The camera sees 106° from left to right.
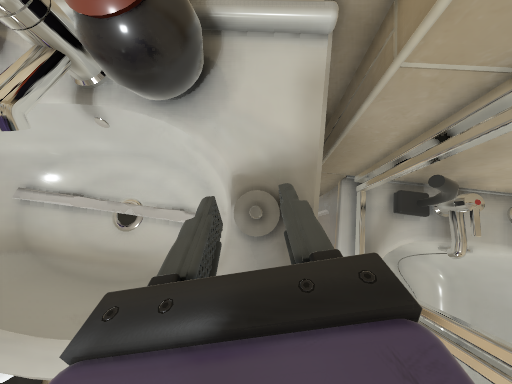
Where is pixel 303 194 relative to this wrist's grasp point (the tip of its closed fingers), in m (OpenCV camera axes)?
(0.052, -0.008, 0.036)

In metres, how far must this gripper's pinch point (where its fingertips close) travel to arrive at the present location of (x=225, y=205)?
0.084

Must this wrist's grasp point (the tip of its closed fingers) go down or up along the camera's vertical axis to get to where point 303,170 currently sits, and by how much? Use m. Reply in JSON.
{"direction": "up", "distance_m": 0.032}

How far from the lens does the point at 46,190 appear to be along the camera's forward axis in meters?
0.321

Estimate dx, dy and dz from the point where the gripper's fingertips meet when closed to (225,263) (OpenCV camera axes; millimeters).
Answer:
(-24, 58, 32)

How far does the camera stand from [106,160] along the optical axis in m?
0.323

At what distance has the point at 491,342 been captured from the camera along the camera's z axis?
0.173m

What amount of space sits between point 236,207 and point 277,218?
0.040 metres

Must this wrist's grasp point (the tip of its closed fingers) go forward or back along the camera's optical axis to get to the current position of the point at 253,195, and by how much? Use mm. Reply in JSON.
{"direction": "forward", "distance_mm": 32}

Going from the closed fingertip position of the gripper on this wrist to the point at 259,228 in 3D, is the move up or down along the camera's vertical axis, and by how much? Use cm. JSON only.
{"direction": "down", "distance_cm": 2.3}

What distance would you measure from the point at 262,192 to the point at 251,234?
0.134 ft

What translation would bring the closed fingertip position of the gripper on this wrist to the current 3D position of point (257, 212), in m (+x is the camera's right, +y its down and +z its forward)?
(0.007, 0.008, 0.019)

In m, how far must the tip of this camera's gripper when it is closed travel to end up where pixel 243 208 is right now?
0.032

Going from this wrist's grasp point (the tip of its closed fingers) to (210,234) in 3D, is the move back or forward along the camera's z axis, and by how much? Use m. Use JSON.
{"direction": "back", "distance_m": 0.032}

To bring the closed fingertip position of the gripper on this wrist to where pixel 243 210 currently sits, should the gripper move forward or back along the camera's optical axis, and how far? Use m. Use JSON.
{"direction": "forward", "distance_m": 0.030}

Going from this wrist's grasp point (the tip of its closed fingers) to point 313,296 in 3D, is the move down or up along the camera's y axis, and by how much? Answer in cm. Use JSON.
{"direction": "down", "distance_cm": 1.8}

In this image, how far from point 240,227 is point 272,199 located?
0.132ft

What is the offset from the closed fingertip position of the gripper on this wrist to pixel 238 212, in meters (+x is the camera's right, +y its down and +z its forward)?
(-0.011, 0.009, 0.030)

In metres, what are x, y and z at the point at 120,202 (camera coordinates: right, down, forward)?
(-0.231, 0.018, 0.328)

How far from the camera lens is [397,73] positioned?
19.2 centimetres
